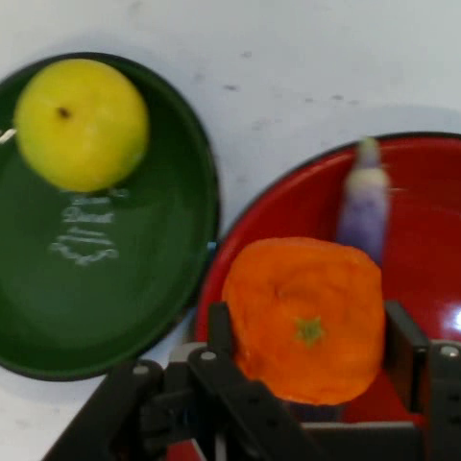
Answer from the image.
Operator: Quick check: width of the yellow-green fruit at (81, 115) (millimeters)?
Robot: Around 84 millimeters across.
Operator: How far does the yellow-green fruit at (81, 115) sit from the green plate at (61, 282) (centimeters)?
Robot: Roughly 13.1 centimeters in a straight line.
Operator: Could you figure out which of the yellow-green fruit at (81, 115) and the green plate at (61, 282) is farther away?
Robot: The green plate is further away.
